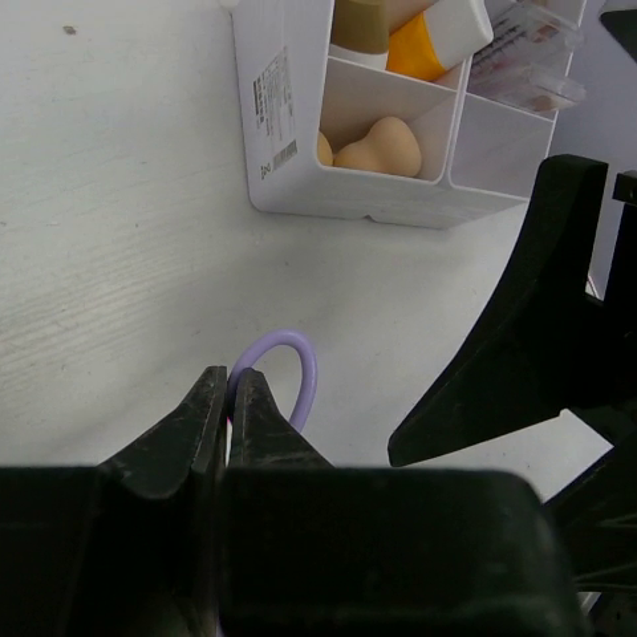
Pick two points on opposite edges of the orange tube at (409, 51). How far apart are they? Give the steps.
Real size ≈ 3.1 cm
Opposite edges: (401, 27), (419, 78)
Size in pixels = √((419 − 401)² + (78 − 27)²) = 54 px
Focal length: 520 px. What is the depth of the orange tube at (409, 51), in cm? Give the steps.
Distance from the camera = focal length × real size / size in pixels = 520 × 3.1 / 54 = 29.9 cm
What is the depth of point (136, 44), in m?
0.304
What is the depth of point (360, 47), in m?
0.272
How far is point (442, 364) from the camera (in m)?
0.387
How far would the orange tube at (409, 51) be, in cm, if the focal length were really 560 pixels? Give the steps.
Distance from the camera = focal length × real size / size in pixels = 560 × 3.1 / 54 = 32.1 cm
